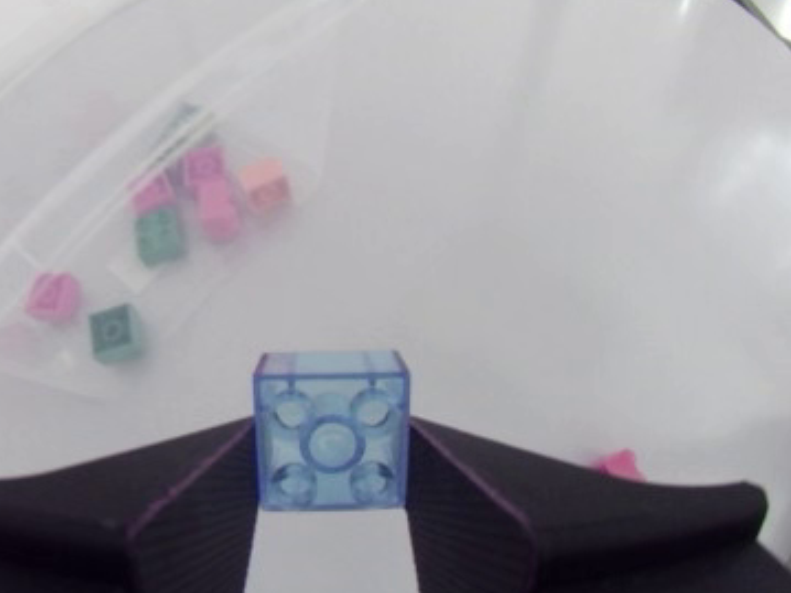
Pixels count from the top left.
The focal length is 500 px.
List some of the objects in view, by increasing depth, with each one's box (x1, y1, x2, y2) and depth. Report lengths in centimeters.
1. pink toy brick: [24, 273, 79, 322]; 19.5 cm
2. pink toy brick: [132, 174, 176, 216]; 21.4 cm
3. pink toy brick: [183, 145, 225, 187]; 22.8 cm
4. teal toy brick: [134, 205, 187, 267]; 23.6 cm
5. pink toy brick: [590, 450, 646, 481]; 24.2 cm
6. teal toy brick: [90, 304, 143, 364]; 26.0 cm
7. pink toy brick: [196, 183, 240, 242]; 27.6 cm
8. pink toy brick: [240, 157, 291, 214]; 30.0 cm

